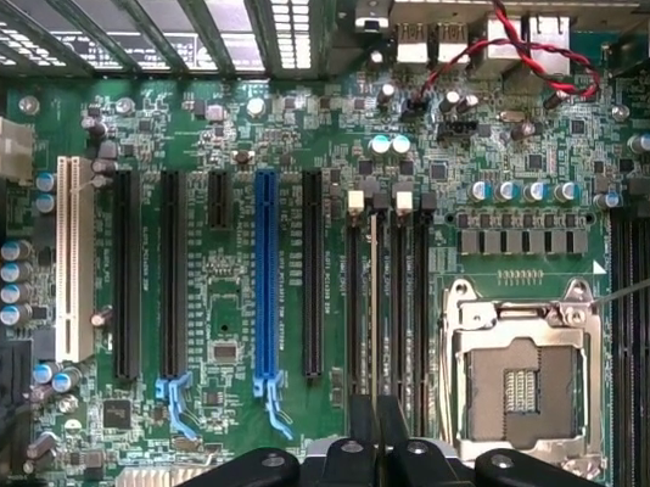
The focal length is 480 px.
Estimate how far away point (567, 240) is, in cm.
21.7
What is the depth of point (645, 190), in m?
0.220
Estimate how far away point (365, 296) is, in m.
0.216
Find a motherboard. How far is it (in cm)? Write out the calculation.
Pixel: (244, 255)
Edge pixels: (4, 300), (637, 277)
Apparent size = sqrt((637 - 4)**2 + (300 - 277)**2) = 633 px
Actual size ~ 28.3 cm
Distance from the camera = focal length * actual size / apparent size = 480 * 28.3 / 633 = 21.5 cm
